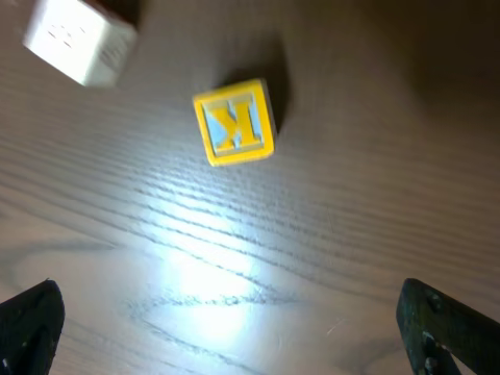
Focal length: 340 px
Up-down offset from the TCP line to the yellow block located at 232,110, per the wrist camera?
Offset is 41 mm up.

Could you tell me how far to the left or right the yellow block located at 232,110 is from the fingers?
That's 3 mm to the right.

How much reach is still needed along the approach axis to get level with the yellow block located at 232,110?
69 mm along the approach axis.

